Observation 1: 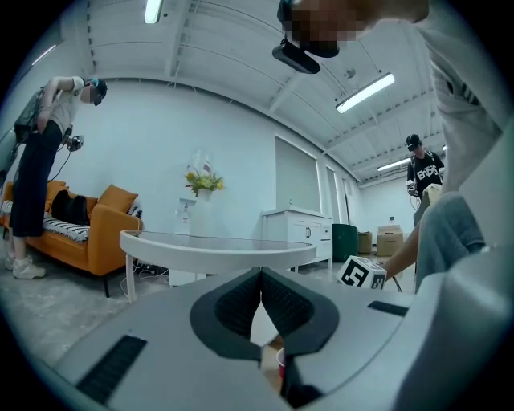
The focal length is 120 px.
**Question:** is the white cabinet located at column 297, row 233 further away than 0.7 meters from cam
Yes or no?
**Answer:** yes

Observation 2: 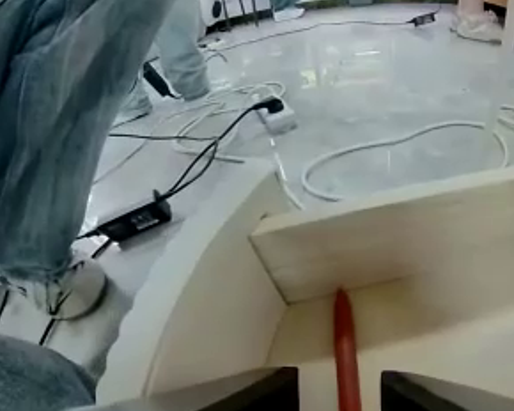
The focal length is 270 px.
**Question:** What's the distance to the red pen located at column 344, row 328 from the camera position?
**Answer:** 0.14 meters

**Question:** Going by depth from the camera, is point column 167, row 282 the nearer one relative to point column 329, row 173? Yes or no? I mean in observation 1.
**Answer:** yes

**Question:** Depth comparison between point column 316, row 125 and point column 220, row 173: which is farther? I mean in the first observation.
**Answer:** point column 316, row 125

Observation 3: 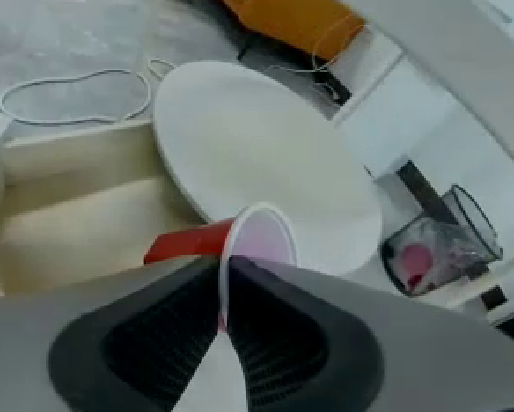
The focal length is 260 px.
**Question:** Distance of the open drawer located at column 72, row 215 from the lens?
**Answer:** 0.29 meters

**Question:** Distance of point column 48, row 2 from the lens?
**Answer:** 0.54 meters

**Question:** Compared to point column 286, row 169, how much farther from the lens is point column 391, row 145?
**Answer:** 0.49 meters

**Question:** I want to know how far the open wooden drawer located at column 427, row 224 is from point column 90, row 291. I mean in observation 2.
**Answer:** 0.43 meters

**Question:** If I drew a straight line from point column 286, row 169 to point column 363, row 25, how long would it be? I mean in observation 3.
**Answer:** 1.18 meters

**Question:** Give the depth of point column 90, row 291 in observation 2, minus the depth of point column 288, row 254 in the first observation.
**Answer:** 0.21 meters

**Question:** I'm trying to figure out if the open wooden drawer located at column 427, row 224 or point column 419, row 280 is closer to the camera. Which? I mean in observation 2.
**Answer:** the open wooden drawer located at column 427, row 224

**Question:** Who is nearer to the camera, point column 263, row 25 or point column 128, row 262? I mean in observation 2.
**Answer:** point column 128, row 262

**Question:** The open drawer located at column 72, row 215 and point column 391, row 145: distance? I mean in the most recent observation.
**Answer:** 0.98 meters

